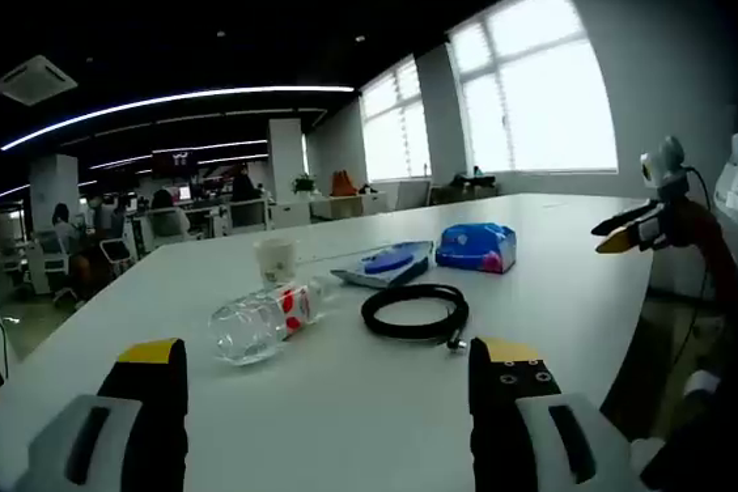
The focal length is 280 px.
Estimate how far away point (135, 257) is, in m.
2.462
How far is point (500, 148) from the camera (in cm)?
268.2
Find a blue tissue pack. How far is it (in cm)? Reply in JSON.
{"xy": [479, 245], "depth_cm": 42.5}
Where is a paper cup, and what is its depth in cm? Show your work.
Pixel: (276, 251)
Edge pixels: (258, 263), (295, 263)
Size in the image = 295 - 258 = 37 px
Physical size ≈ 5.7 cm
Depth = focal length * physical size / size in the image = 280 * 5.7 / 37 = 43.1 cm
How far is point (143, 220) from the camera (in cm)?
248.7
